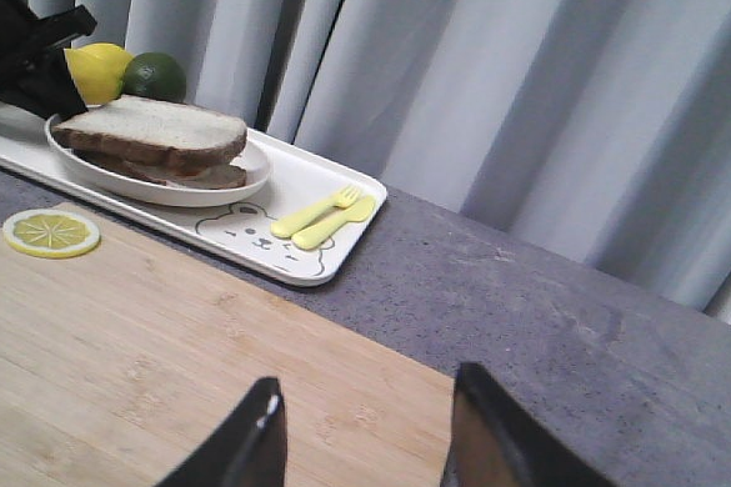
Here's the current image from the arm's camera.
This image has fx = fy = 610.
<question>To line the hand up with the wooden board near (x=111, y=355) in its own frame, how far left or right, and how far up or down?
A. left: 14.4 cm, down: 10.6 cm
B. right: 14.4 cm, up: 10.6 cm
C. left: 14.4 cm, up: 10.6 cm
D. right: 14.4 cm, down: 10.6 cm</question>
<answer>A</answer>
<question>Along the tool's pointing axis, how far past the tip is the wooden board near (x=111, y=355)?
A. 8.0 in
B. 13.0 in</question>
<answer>A</answer>
